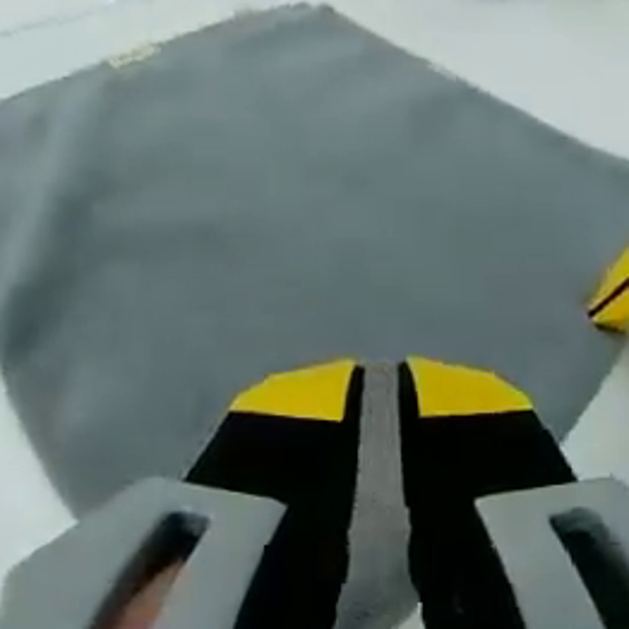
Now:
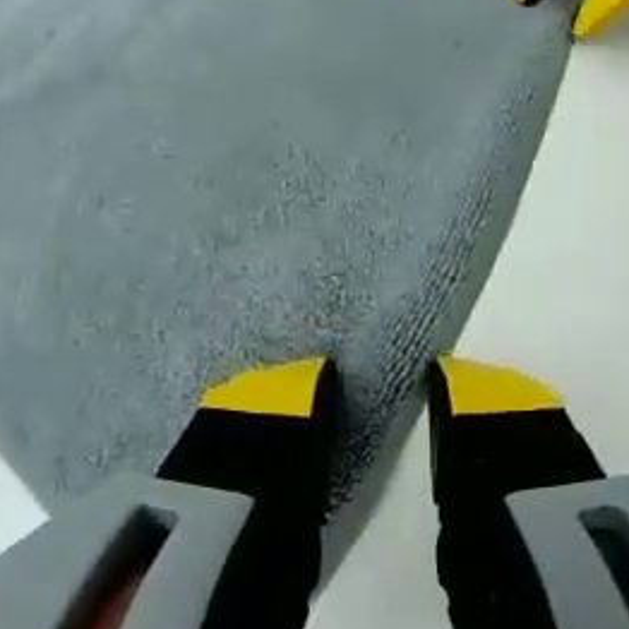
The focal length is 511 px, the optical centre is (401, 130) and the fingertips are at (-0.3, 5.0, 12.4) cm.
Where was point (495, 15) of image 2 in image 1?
[573, 326]
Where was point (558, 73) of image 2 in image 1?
[600, 380]
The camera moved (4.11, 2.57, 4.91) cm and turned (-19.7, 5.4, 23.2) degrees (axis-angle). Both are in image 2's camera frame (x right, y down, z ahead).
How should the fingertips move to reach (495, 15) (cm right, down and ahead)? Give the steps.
Same point in image 1: (573, 326)
Lens distortion: too large to triangulate
Estimated depth ≈ 19.5 cm
Right of the camera ≈ 3.7 cm
Down from the camera ≈ -4.5 cm
From the fingertips = (right, down, depth) − fingertips = (3.7, -4.5, 19.5) − (-0.3, 5.0, 12.4) = (4.0, -9.5, 7.1) cm
If I closed now, would that point be between the fingertips? no
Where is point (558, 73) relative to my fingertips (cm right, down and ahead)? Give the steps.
Same point in image 1: (600, 380)
Lens distortion: too large to triangulate
Estimated depth ≈ 17.9 cm
Right of the camera ≈ 5.7 cm
Down from the camera ≈ -2.1 cm
From the fingertips = (right, down, depth) − fingertips = (5.7, -2.1, 17.9) − (-0.3, 5.0, 12.4) = (6.0, -7.1, 5.5) cm
If I closed now, would that point be between the fingertips? no
